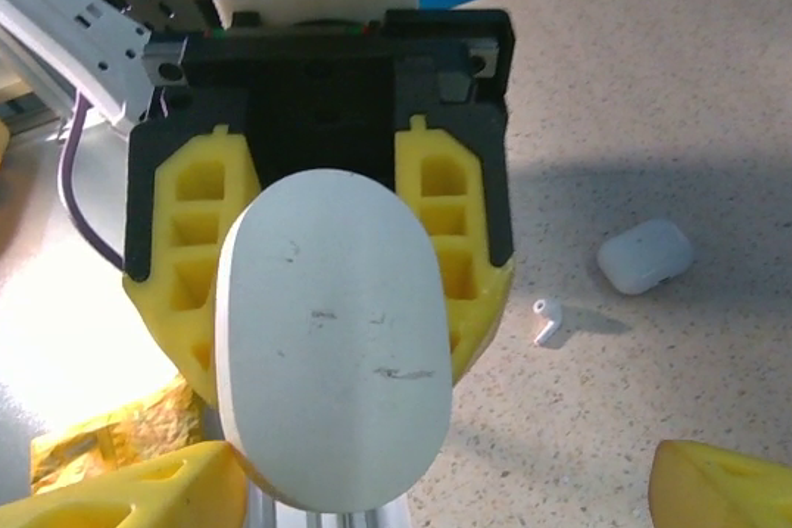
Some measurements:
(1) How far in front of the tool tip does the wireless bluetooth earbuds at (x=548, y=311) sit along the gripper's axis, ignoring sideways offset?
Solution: Looks like 270mm.
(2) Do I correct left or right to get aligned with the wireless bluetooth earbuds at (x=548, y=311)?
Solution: It's right for the wireless bluetooth earbuds at (x=548, y=311).
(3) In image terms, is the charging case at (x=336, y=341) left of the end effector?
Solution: Yes.
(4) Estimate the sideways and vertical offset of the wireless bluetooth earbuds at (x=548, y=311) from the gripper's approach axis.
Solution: Go 72mm right and 135mm down.
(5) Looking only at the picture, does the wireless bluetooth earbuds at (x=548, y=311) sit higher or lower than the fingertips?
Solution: In the picture, the wireless bluetooth earbuds at (x=548, y=311) appears higher than the fingertips.
